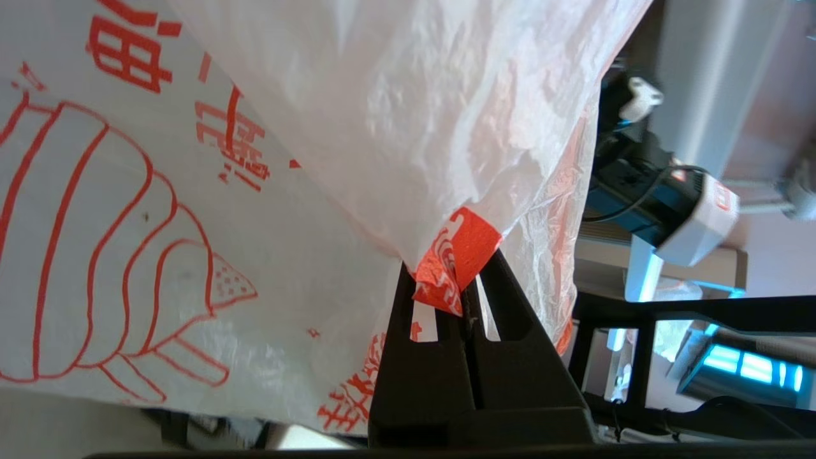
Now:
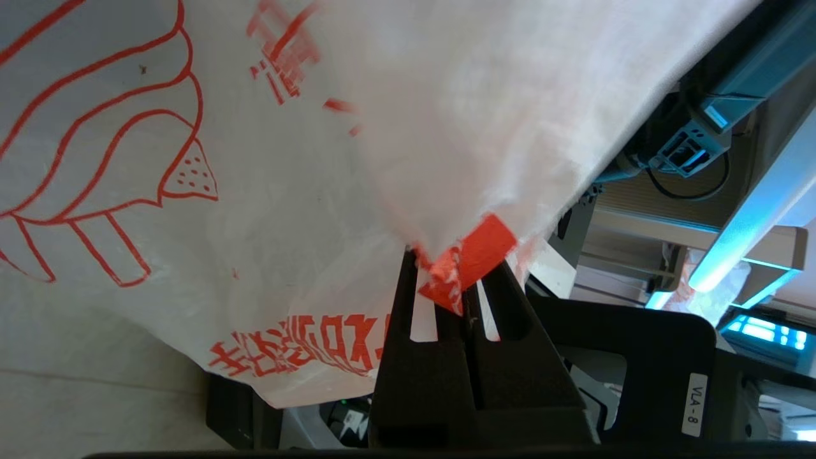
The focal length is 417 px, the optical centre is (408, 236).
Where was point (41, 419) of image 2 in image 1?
out of view
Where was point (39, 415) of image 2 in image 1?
out of view
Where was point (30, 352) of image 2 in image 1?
out of view
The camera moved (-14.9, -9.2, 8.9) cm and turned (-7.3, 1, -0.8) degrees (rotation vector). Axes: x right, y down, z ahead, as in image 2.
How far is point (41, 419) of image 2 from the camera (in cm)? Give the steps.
Match in image 1: out of view, so can't triangulate
Depth by eye ≈ 49.4 cm
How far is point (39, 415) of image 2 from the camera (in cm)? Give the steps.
Match in image 1: out of view, so can't triangulate
Depth by eye ≈ 49.1 cm
